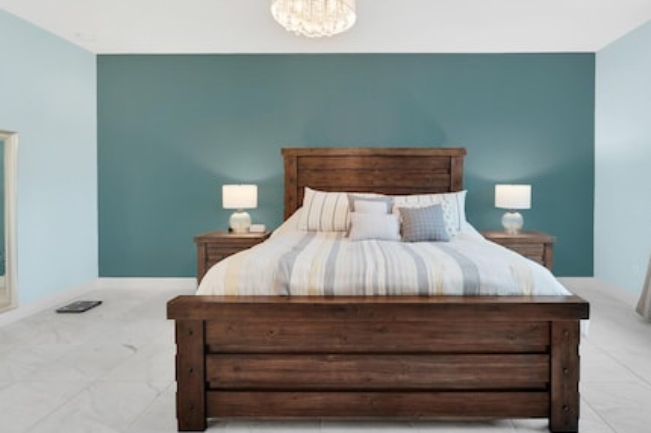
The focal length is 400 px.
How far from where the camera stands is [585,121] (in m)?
3.83

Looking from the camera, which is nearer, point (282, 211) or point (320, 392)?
point (320, 392)

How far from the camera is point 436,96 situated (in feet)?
13.1

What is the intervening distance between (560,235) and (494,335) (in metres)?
2.83

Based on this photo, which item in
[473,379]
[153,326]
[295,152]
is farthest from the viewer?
[295,152]

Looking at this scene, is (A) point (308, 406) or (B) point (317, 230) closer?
(A) point (308, 406)

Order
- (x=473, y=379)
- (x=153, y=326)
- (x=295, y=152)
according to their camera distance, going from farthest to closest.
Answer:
1. (x=295, y=152)
2. (x=153, y=326)
3. (x=473, y=379)

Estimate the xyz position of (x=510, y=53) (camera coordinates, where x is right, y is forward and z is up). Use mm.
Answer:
(1949, 3841, 1707)

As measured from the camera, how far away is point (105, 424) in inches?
83.1

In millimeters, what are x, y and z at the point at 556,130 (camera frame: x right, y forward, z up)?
(2442, 3883, 904)

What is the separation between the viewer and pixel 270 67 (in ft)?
13.6

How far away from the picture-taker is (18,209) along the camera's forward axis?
3.67 meters

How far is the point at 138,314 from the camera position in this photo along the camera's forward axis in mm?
3751

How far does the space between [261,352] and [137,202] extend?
3181 millimetres

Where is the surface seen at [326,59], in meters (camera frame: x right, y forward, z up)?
(0.02, 4.07, 1.65)

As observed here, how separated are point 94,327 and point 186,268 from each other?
3.78 feet

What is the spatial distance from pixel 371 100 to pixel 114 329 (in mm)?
3026

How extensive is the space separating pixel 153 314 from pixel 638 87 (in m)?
4.70

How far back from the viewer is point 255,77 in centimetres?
419

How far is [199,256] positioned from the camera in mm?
3863

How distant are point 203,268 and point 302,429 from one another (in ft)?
7.27

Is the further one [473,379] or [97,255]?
[97,255]

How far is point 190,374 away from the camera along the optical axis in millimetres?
1943
